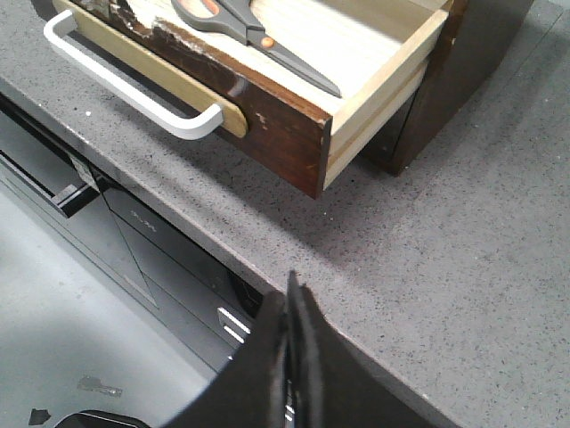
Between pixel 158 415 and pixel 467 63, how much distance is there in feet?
3.532

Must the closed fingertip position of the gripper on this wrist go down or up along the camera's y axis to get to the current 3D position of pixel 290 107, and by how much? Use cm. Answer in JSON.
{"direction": "up", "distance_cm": 8.5}

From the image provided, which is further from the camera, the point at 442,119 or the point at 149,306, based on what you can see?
the point at 149,306

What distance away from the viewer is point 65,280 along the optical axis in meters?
1.298

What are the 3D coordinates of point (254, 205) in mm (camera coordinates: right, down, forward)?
(-27, 2, 424)

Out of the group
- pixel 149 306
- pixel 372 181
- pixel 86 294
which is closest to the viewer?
pixel 372 181

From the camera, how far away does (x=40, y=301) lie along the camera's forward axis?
1.260 metres

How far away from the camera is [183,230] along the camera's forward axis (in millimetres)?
442

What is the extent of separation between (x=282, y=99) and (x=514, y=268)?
0.931 ft

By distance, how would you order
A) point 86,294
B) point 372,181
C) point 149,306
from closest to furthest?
point 372,181
point 149,306
point 86,294

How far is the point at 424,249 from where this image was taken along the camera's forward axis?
405mm

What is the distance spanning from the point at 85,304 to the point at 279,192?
3.406ft

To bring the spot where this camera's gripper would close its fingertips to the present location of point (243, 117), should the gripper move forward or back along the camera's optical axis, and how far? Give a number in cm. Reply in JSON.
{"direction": "forward", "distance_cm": 16.6}

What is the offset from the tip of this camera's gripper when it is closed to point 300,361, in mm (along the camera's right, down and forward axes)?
(0, -2, -33)

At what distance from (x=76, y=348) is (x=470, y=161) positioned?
3.713 ft

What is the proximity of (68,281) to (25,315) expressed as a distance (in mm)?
137

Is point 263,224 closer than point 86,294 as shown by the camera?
Yes

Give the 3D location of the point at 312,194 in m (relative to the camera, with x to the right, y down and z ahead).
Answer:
(0.020, -0.006, 0.298)

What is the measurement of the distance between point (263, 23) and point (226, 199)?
0.534 feet

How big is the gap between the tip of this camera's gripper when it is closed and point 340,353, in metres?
0.035

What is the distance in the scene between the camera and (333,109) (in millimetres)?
332

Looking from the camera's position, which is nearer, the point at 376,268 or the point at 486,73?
the point at 376,268

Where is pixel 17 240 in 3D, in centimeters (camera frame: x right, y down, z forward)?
(-81.9, 11.3, 136.8)

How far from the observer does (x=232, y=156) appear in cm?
45.7

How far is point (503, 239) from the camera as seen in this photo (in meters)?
0.416

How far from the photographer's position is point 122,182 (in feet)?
1.559

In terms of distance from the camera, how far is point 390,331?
36.0cm
